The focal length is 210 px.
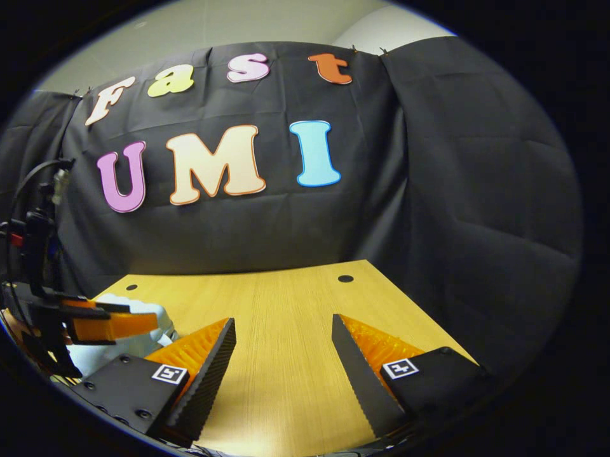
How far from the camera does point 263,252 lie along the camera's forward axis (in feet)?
2.537

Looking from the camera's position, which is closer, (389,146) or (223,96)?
(223,96)

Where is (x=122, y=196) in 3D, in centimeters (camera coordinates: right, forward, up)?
(-72.4, 55.9, 15.8)

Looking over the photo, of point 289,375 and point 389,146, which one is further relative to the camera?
point 389,146

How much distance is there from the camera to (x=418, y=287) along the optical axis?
2.727ft

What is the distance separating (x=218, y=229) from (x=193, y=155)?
13.43 inches

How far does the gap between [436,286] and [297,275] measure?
2.057 ft

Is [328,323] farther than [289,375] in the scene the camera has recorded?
Yes

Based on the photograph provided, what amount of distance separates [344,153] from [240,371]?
2.819ft

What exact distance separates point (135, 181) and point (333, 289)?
2.877 ft

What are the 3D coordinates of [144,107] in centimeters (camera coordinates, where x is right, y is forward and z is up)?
(-68.2, 51.9, 63.2)

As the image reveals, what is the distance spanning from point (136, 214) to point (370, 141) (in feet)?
3.368

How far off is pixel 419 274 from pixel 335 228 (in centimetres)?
49.1

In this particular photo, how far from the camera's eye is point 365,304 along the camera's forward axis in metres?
0.539

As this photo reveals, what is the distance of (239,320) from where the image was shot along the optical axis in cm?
46.7

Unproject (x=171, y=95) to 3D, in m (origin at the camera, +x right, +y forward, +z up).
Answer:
(-0.554, 0.552, 0.681)

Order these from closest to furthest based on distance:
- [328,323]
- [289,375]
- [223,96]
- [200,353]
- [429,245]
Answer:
[200,353] → [289,375] → [328,323] → [223,96] → [429,245]

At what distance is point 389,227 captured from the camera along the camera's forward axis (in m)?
0.871

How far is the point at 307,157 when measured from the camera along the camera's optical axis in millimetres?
734

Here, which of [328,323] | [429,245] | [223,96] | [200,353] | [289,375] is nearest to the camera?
[200,353]

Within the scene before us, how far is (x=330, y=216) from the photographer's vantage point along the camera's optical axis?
0.794 m

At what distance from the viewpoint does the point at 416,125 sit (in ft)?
2.374

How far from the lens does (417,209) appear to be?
0.828 meters
